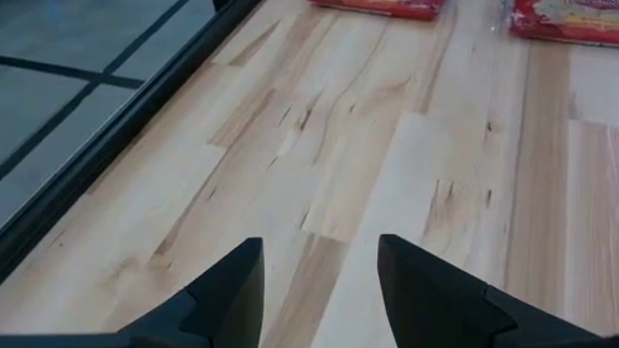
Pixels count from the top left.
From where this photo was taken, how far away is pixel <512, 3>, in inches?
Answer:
19.5 inches
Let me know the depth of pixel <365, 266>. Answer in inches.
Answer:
11.0 inches
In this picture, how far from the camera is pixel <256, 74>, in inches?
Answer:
17.3 inches
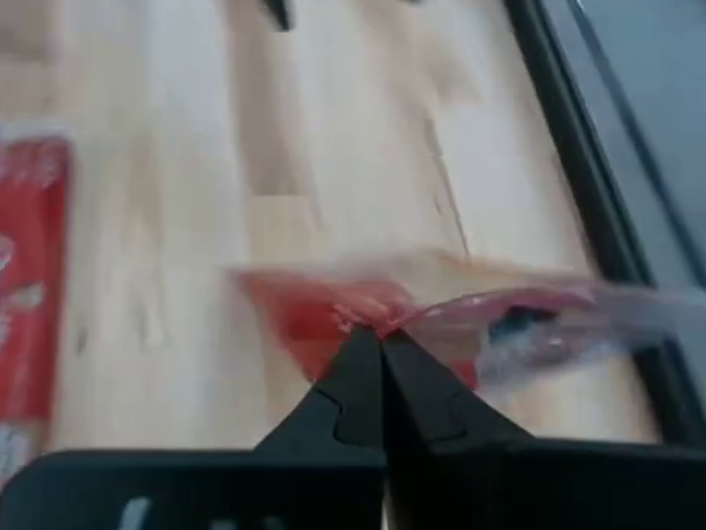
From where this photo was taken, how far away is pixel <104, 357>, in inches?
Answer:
8.5 inches
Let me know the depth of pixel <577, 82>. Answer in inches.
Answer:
14.6 inches
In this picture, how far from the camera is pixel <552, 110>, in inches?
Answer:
14.6 inches
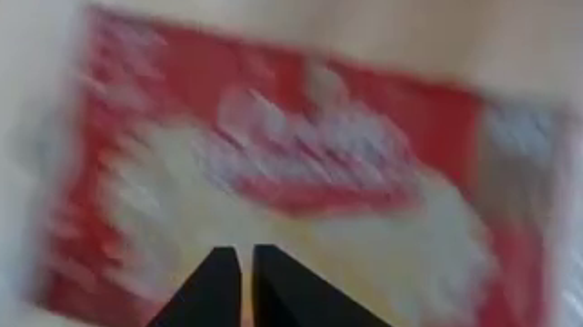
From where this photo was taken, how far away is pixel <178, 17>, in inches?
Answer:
8.2 inches
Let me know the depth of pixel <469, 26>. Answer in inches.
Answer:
8.8 inches
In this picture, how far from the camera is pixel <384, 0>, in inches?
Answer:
8.7 inches
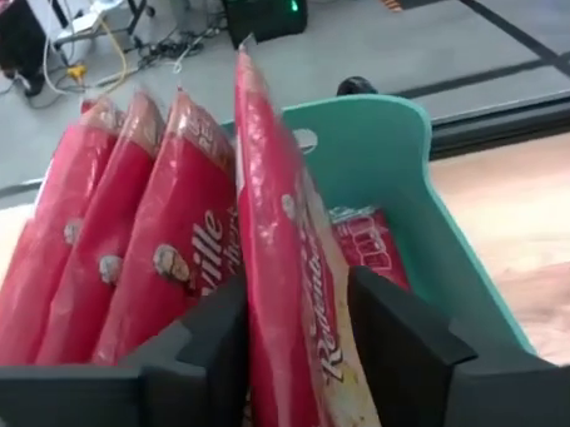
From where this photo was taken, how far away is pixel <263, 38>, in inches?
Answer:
94.6 inches
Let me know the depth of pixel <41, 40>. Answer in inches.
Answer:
98.2 inches
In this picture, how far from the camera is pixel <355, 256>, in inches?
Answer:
8.1 inches
